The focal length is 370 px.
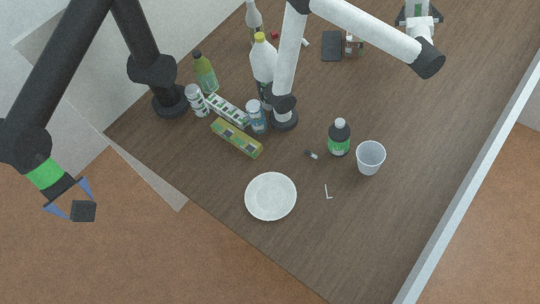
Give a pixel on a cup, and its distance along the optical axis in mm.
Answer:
[370,157], 1165 mm

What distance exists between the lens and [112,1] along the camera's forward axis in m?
0.975

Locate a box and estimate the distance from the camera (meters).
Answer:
[227,111], 1.292 meters

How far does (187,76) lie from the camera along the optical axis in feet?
4.770

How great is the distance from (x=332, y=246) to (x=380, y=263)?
0.139 metres

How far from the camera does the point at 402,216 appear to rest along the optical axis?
107.0 cm

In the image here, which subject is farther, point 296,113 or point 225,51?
point 225,51

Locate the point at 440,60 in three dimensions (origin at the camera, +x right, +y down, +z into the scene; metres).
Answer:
(0.426, -0.229, 0.910)

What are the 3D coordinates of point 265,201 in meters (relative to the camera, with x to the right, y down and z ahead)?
(-0.014, 0.152, 1.147)

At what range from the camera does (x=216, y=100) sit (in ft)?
4.342

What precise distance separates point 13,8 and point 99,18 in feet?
2.987

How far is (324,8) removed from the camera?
34.81 inches

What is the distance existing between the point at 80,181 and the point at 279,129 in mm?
610

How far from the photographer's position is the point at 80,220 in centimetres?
102.3

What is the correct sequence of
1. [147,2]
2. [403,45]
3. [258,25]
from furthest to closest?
[258,25] > [147,2] > [403,45]

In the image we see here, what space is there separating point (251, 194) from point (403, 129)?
545 millimetres

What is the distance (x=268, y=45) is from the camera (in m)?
1.101

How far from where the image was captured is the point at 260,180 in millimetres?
1177

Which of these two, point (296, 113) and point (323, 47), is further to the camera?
point (323, 47)

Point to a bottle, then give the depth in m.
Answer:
[262, 66], 1.121 m
